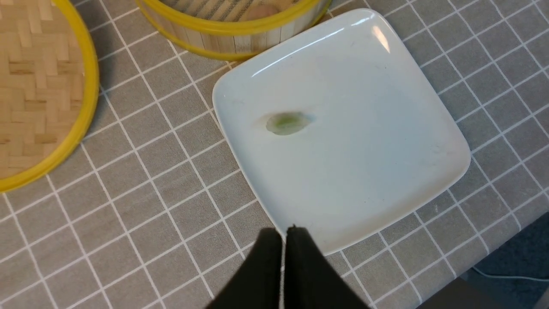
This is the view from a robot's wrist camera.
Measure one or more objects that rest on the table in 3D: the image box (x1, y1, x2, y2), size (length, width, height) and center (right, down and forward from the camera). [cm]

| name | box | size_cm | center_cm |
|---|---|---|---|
| white square plate | [213, 9, 471, 254] | [23.6, 23.4, 2.2] | [7.3, -2.9, 44.2] |

